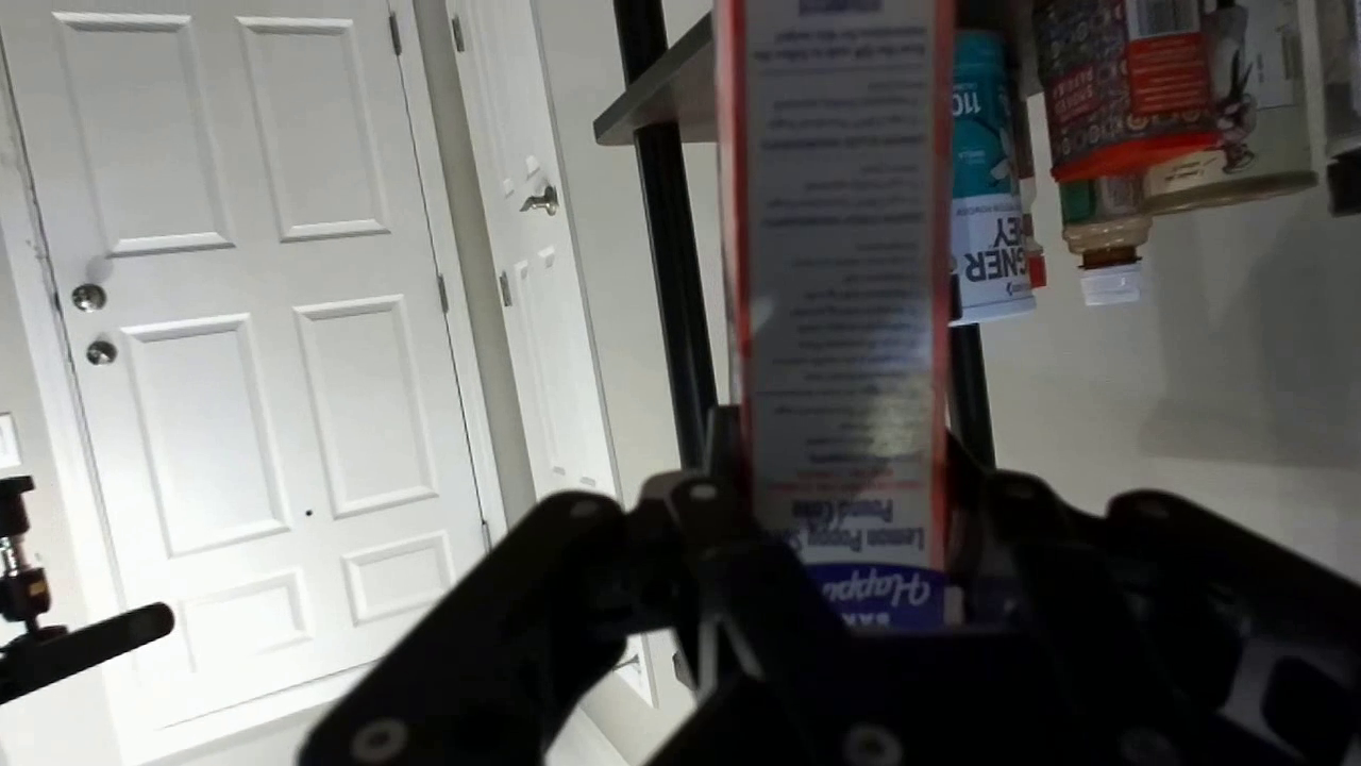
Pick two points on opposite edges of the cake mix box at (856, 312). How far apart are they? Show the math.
Physical size: about 3.8 cm
Edges: (729, 312), (948, 312)
Size in pixels = 948 - 729 = 219 px
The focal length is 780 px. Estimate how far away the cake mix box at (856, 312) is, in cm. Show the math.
Distance = focal length * physical size / size in pixels = 780 * 3.8 / 219 = 13.5 cm
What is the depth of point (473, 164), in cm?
233.1
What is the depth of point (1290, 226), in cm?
50.4
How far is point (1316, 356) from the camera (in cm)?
50.6
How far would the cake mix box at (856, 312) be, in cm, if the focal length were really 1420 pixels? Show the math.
Distance = focal length * physical size / size in pixels = 1420 * 3.8 / 219 = 24.6 cm
